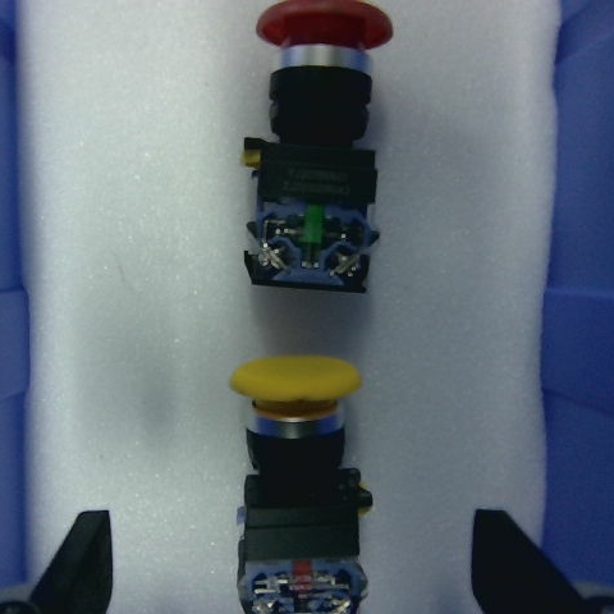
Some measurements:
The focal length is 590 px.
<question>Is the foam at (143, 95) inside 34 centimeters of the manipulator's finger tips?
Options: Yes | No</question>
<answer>Yes</answer>
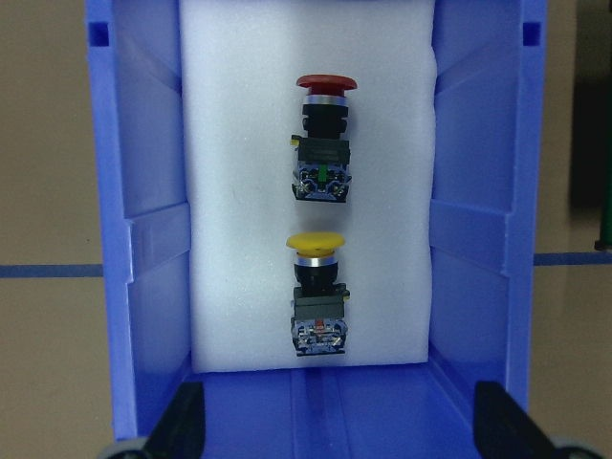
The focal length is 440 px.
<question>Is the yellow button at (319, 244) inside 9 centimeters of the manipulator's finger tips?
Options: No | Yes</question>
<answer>No</answer>
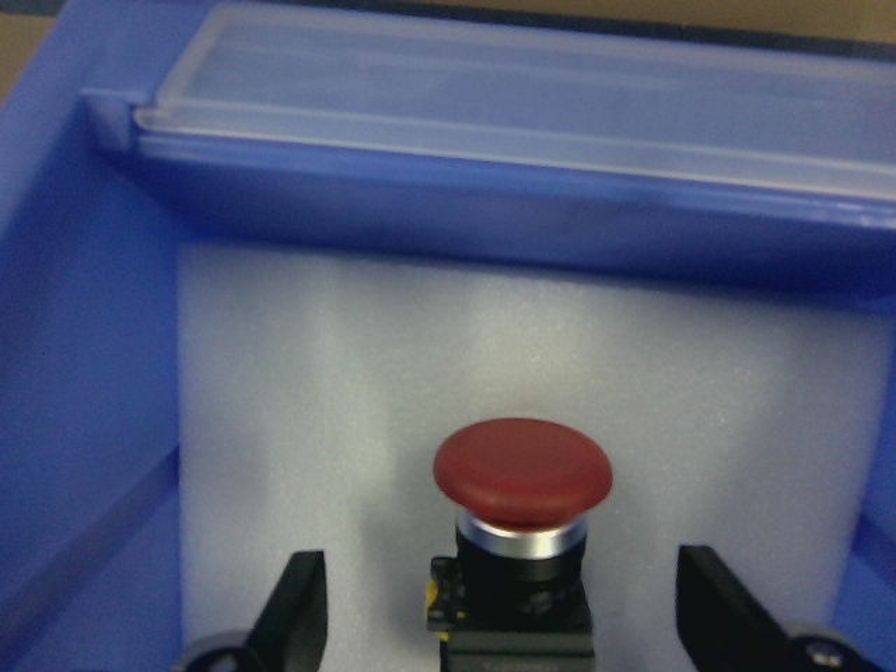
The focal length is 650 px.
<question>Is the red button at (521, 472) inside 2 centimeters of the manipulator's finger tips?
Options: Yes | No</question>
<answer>No</answer>
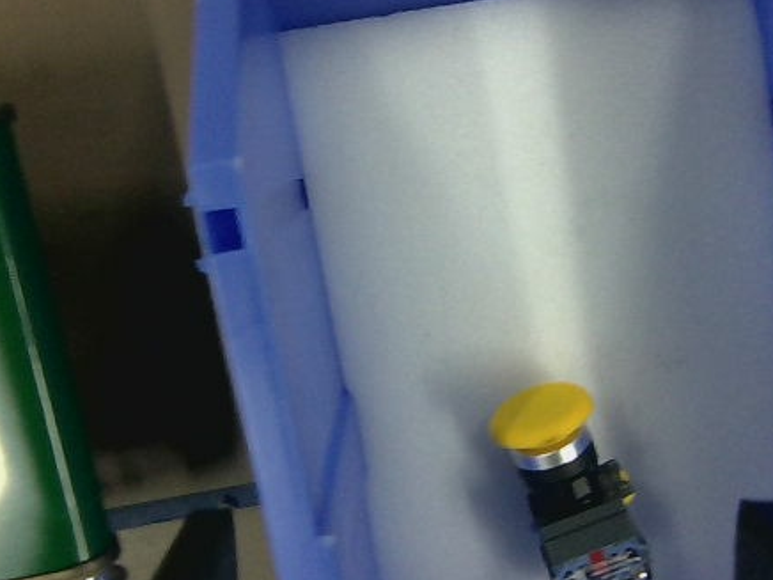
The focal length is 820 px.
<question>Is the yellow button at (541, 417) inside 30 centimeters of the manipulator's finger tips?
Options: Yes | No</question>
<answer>Yes</answer>
